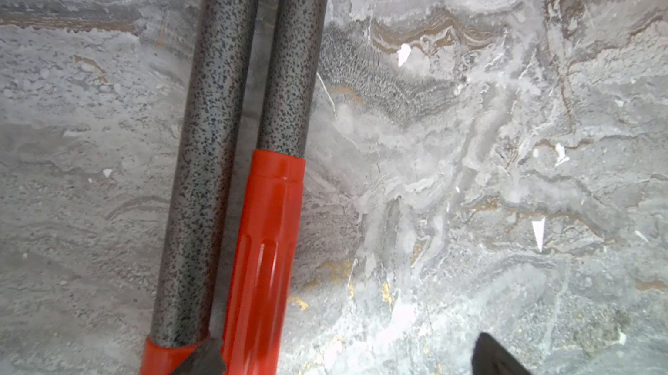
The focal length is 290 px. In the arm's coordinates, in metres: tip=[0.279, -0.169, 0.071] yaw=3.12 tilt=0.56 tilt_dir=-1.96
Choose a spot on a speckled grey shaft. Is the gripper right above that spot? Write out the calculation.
Speckled grey shaft: at (300, 17)
Going straight down, the gripper lands at: (323, 291)
Gap right in the picture ≈ -0.013 m
Gap up in the picture ≈ 0.119 m
Picture right, in the arm's axes = (cos(yaw), sin(yaw)) = (cos(3.12), sin(3.12)) = (-1.000, 0.022)
Picture up, in the arm's axes = (-sin(yaw), cos(yaw)) = (-0.022, -1.000)
Move = gap right * picture right + gap up * picture up = -0.013 * (-1.000, 0.022) + 0.119 * (-0.022, -1.000) = (0.010, -0.119) m
Goal = tip + move = (0.279, -0.169) + (0.010, -0.119) = (0.289, -0.288) m
Distance to move = sqrt(0.010^2 + (-0.119)^2) = 0.119 m
Lined up (within 0.02 m)? 0.119 >= 0.02, so no
